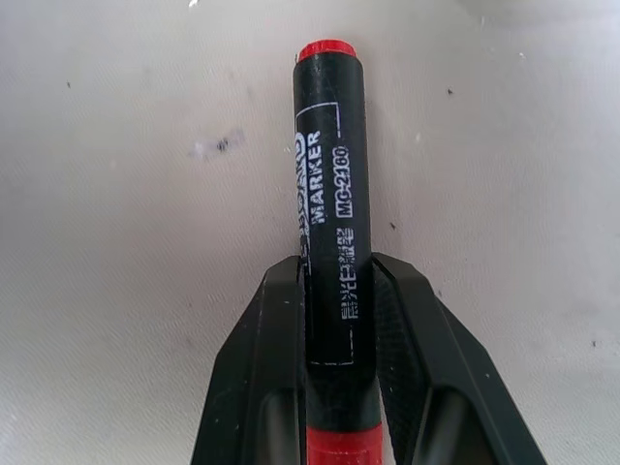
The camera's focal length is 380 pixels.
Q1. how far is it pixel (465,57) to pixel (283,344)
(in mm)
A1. 103 millimetres

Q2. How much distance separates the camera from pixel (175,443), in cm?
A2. 9.1 centimetres

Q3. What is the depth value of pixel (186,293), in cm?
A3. 9.9 centimetres

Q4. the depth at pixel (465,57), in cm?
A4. 11.5 centimetres

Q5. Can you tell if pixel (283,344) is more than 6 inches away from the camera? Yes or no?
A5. no

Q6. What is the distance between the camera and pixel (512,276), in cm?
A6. 10.4 centimetres

